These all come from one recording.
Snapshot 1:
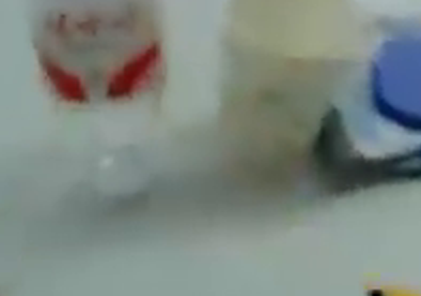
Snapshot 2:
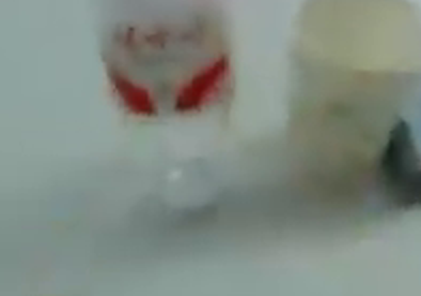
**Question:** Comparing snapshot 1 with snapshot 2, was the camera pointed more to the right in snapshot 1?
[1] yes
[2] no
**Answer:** 1

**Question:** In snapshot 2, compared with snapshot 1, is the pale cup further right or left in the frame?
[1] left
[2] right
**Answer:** 2

